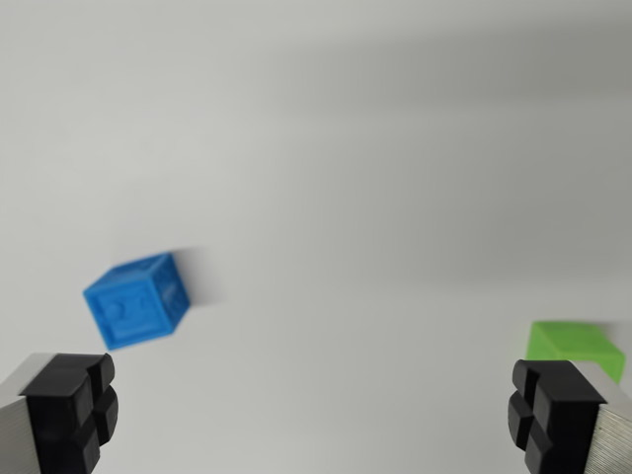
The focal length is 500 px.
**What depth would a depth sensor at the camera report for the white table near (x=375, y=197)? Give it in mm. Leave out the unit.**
408

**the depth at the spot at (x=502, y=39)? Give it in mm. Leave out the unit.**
373

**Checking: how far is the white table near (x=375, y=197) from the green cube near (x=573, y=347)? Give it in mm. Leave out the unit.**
192

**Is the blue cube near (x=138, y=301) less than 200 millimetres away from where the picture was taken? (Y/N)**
N

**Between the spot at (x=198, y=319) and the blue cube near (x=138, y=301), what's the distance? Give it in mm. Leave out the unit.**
68

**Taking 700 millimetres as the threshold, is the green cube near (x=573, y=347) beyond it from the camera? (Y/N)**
N

